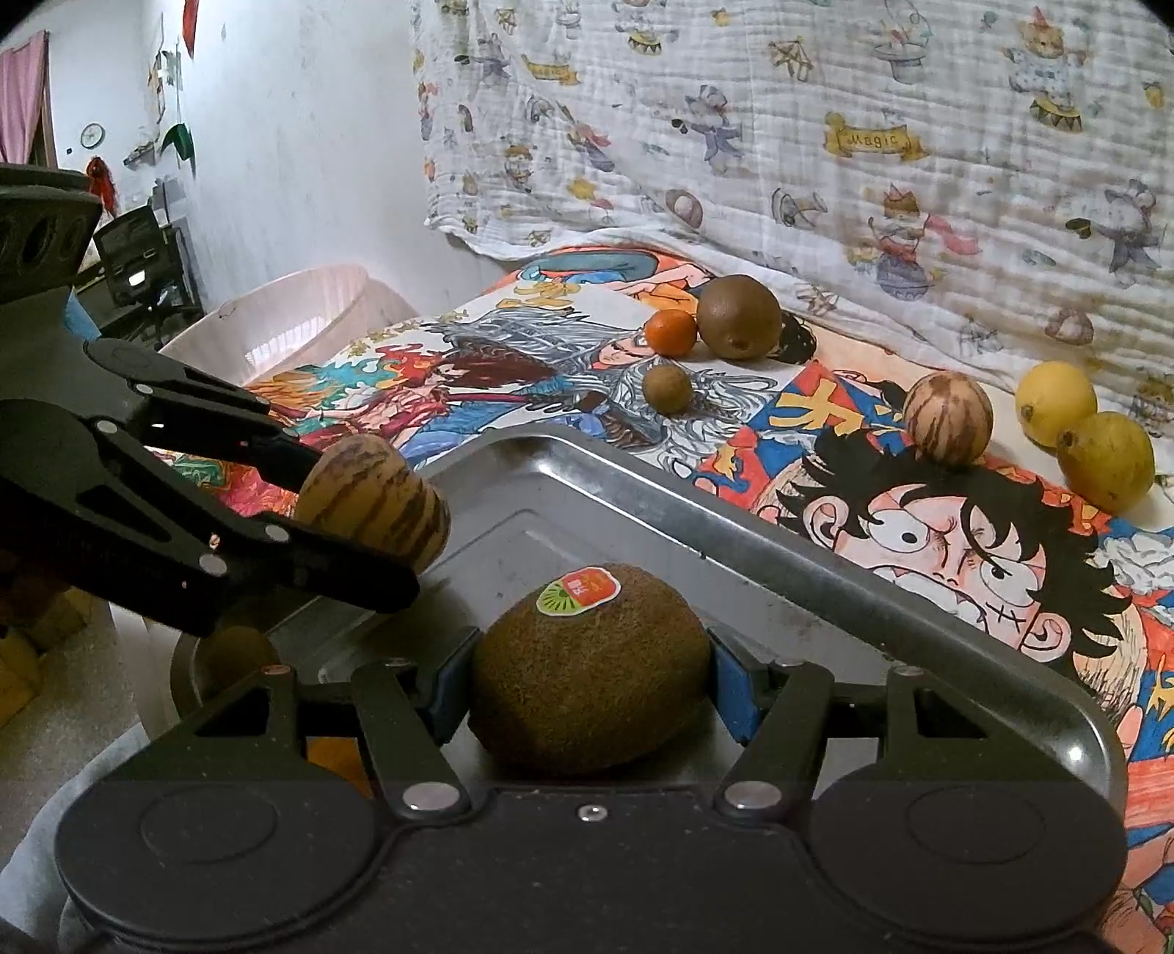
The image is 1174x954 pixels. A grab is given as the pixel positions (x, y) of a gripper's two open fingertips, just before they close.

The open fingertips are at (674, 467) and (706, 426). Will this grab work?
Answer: No

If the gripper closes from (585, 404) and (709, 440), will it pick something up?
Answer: No

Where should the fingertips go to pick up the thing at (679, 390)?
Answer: [[609, 383], [728, 414]]

